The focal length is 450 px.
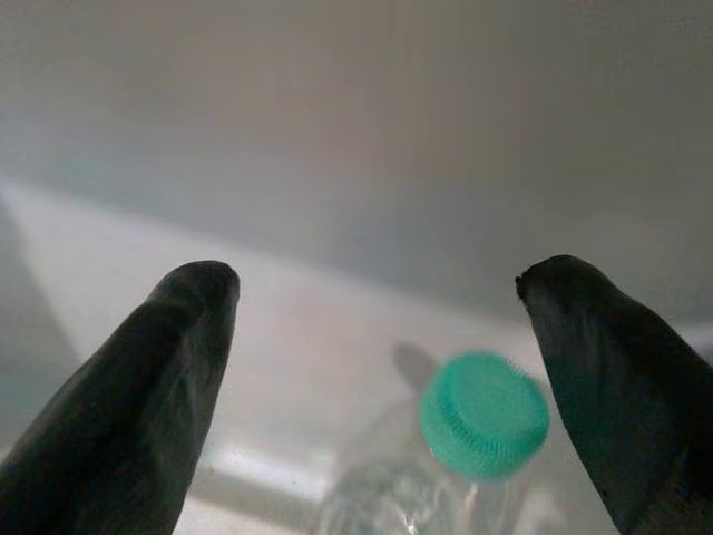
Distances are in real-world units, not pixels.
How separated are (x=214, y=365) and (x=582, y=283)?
0.225ft

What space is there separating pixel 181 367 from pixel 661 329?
0.074m

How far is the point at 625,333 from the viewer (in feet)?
0.226

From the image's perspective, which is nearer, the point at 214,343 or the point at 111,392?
the point at 111,392

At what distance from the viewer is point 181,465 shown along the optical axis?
2.77 inches

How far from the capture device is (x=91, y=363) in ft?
0.206

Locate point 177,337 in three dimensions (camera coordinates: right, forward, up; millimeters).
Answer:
(-27, 68, -11)

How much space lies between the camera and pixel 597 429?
7.4 cm

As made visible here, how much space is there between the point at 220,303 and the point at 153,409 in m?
0.027

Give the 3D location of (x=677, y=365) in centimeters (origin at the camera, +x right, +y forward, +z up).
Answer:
(4.5, 6.2, -1.4)

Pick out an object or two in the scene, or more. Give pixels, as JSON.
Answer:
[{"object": "green screw cap", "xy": [485, 415]}]

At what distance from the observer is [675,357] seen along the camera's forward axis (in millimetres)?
63

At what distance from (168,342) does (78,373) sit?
12 mm

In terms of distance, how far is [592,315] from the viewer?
7.5cm

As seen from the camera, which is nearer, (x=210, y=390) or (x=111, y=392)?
(x=111, y=392)

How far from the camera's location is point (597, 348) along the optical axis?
72 millimetres

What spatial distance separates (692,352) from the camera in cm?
6.5
